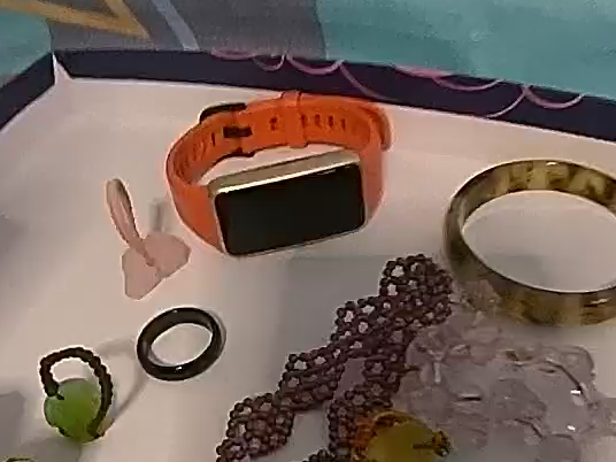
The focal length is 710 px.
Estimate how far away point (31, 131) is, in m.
0.26
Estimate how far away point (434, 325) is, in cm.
16.0
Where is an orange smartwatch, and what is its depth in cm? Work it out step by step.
Location: (313, 197)
Endpoints: (170, 192), (383, 153)
Size in the image = sqrt((383 - 170)^2 + (192 - 153)^2) = 217 px
True size ≈ 6.1 cm
Depth = focal length * true size / size in the image = 710 * 6.1 / 217 = 20.0 cm
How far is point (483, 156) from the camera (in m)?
0.21
